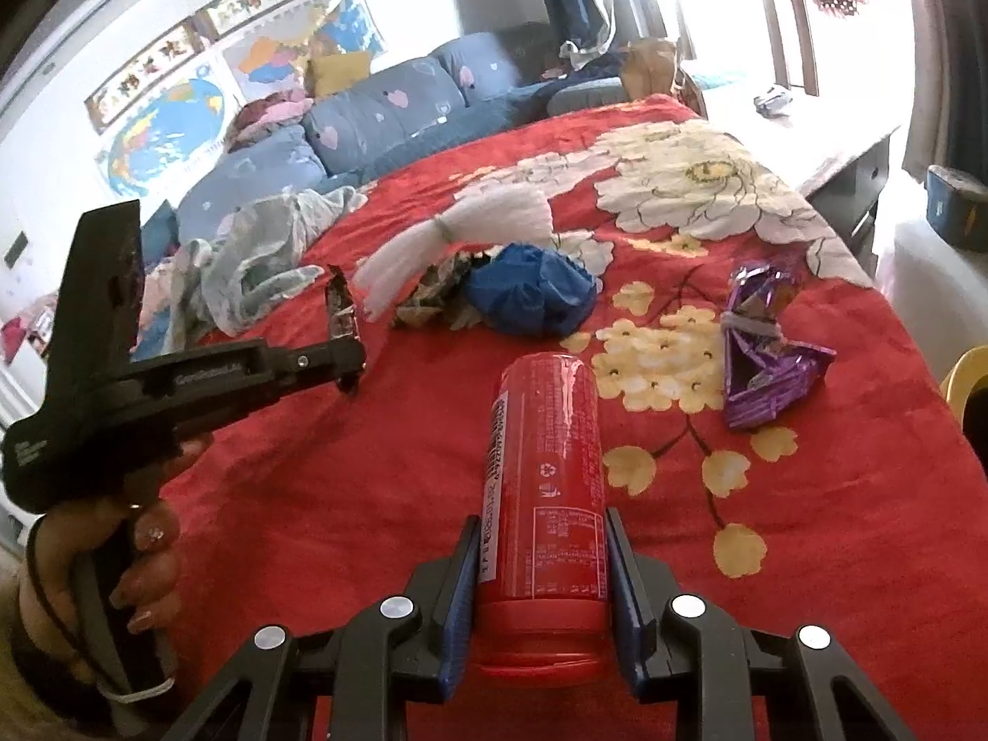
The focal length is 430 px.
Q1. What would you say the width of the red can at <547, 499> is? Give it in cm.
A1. 3.0

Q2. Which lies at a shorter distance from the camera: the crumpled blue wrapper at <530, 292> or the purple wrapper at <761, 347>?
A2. purple wrapper

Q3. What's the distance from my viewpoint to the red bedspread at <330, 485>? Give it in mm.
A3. 181

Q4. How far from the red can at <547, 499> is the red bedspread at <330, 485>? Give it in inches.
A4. 5.0

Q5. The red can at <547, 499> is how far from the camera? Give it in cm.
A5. 10.0

